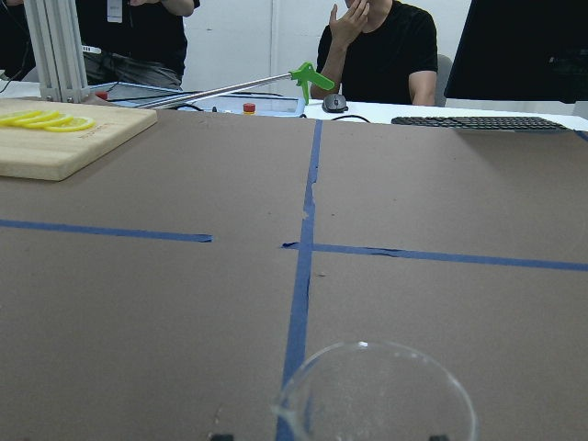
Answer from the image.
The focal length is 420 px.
(1) If I drew a straight line from the spot at pixel (475,228) to the spot at pixel (74,188), how long would it be (cm)?
Solution: 36.3cm.
(2) If I drew a straight line from the spot at pixel (510,250) to the spot at pixel (171,276), how long would it be (cm)?
Solution: 25.8cm.
(3) If I drew a straight line from the spot at pixel (537,291) to the spot at pixel (575,233), how long would it be (cm)?
Solution: 11.9cm.
(4) Order the spot at pixel (510,250) and the spot at pixel (74,188) by distance to the camera: which is closest?
Solution: The spot at pixel (510,250).
(5) nearer the camera? the spot at pixel (475,228) or the spot at pixel (453,292)
Solution: The spot at pixel (453,292).
(6) Check whether the distance from the camera to the spot at pixel (537,291) exceeds 70cm.
Solution: No.
